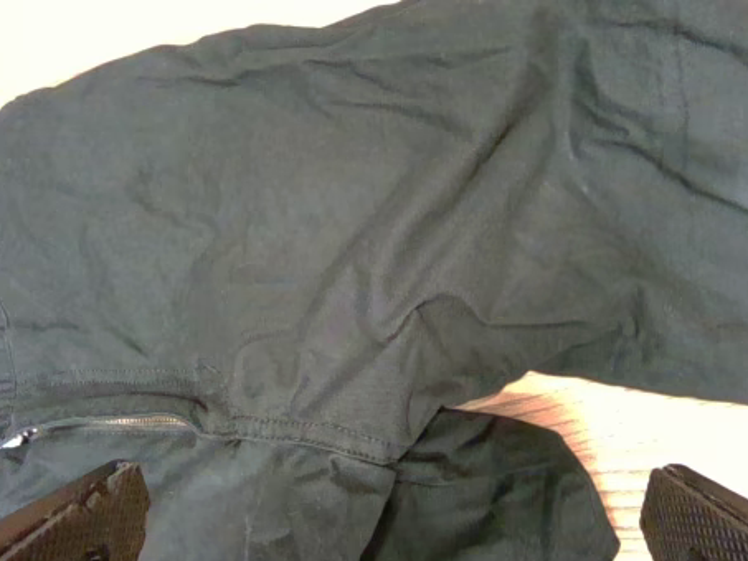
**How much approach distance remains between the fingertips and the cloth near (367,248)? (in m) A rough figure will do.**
0.21 meters.

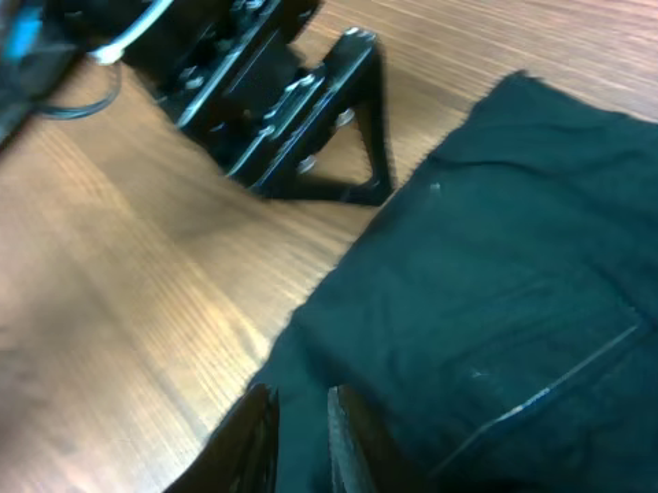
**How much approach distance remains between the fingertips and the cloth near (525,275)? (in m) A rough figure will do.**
0.14 meters.

